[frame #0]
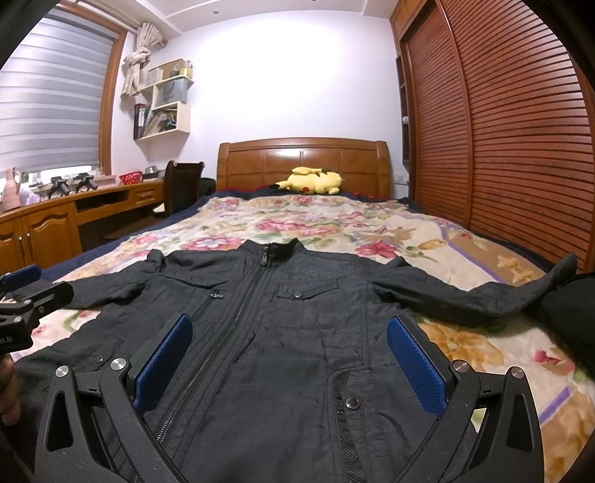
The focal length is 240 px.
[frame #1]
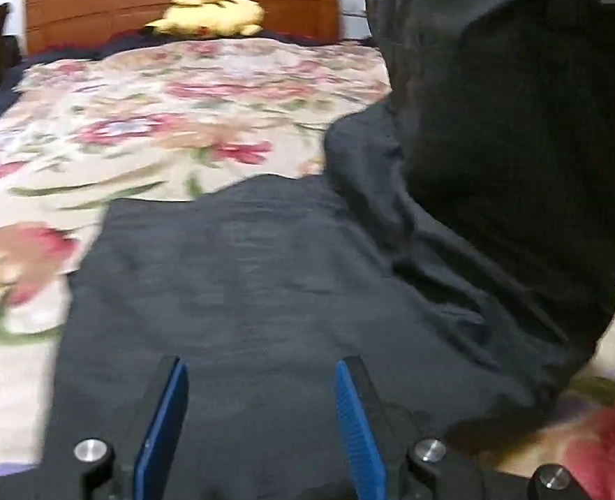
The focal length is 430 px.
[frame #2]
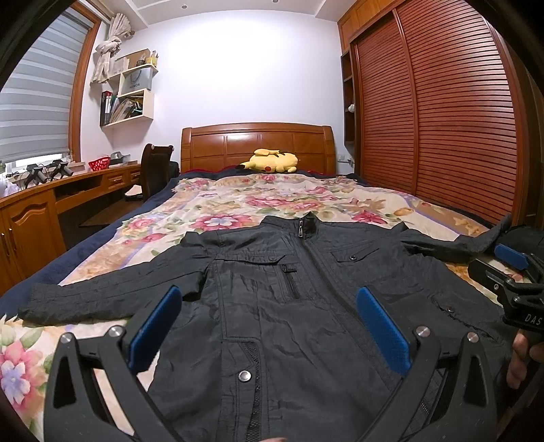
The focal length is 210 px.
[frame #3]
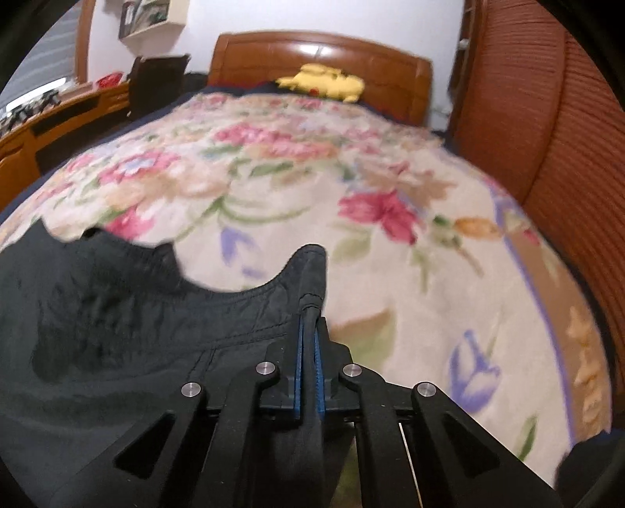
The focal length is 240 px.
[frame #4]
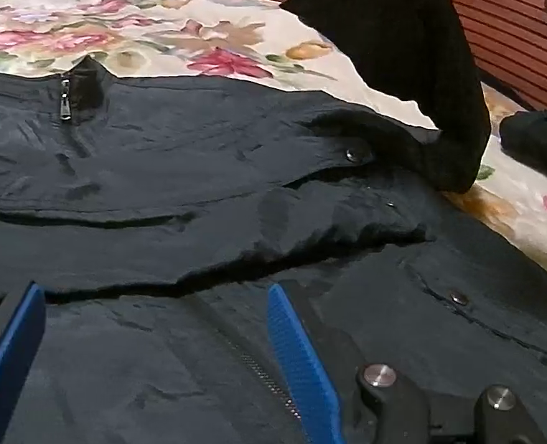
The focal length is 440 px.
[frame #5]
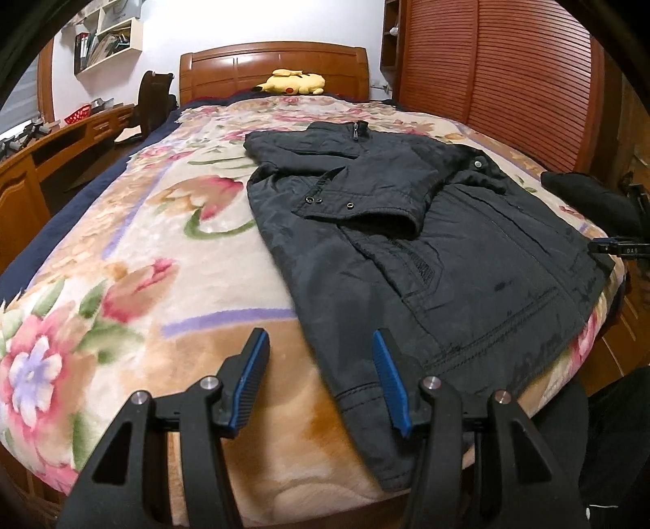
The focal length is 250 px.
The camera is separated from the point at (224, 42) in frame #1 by 153.1 cm.
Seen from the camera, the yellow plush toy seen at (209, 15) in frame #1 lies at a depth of 152.8 cm.
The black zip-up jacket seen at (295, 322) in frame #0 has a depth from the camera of 33.2 cm.
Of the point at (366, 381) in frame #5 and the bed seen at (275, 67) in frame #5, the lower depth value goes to the point at (366, 381) in frame #5.
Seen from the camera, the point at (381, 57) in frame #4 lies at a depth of 34.9 cm.
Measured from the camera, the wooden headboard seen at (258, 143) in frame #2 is 182.5 cm away.
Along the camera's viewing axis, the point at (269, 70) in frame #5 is 136.8 cm out.
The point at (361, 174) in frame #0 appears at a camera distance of 184.3 cm.
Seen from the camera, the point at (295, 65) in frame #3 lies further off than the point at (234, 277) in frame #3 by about 92.0 cm.
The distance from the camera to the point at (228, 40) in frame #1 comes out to 155.6 cm.
